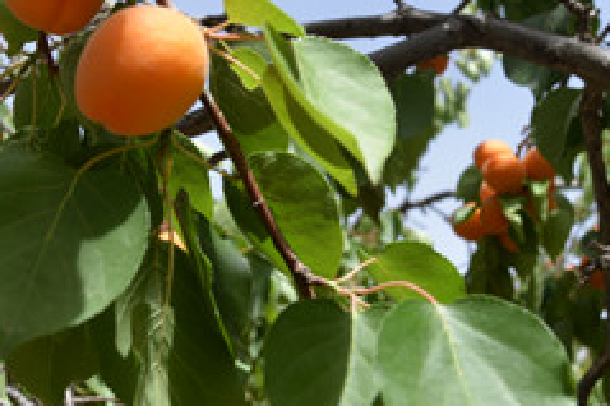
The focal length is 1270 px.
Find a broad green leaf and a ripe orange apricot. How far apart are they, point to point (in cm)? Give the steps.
Broad green leaf: pixel (185, 399), depth ≈ 39.9 cm
Ripe orange apricot: pixel (141, 70), depth ≈ 38.1 cm
Gap across the image ≈ 10.3 cm
Depth gap = 39.9 - 38.1 = 1.8 cm
Straight-line distance = √(gap across the image² + depth gap²) = √(10.3² + 1.8²) = 10.5 cm
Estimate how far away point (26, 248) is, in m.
0.372
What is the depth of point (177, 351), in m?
0.403
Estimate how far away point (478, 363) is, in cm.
37.9
